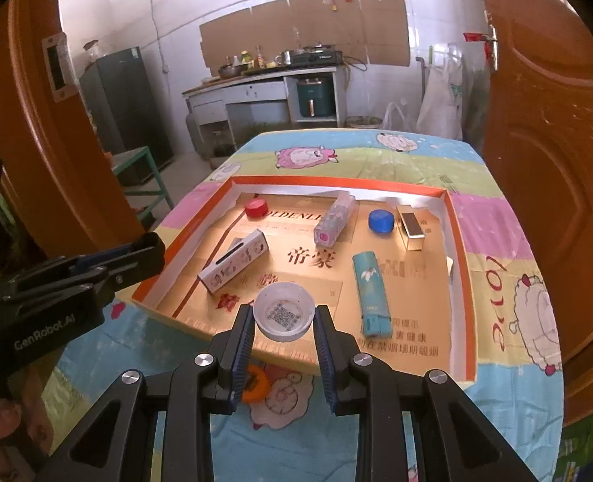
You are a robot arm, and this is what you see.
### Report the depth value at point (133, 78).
Roughly 171 cm.

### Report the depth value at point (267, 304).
Roughly 12 cm.

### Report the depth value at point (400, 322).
Roughly 18 cm.

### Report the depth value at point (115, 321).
Roughly 22 cm.

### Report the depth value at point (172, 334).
Roughly 20 cm.

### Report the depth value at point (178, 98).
Roughly 215 cm.

